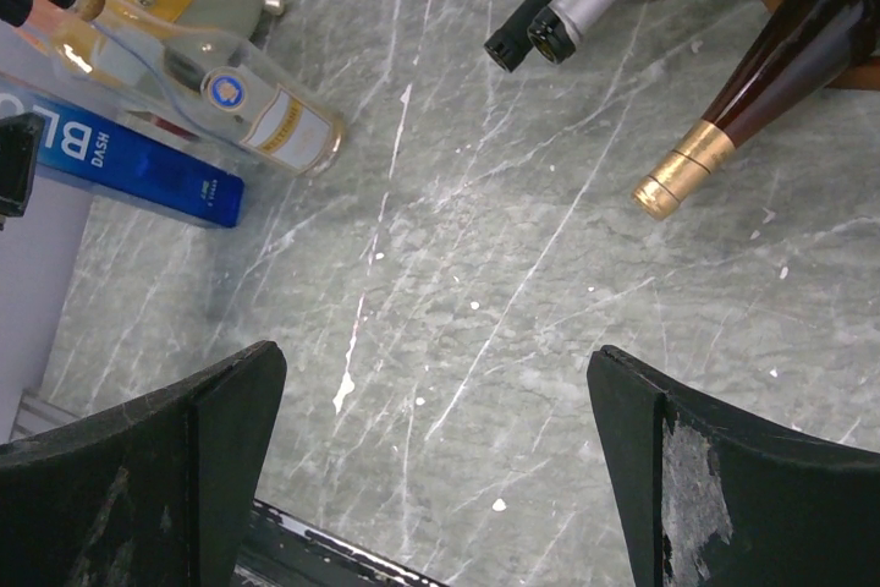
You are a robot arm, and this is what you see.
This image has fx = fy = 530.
The brown bottle's position minus the fingertip position, in camera axes x forward, y right, z up, units of mm: what is it?
(142, 209, 160)
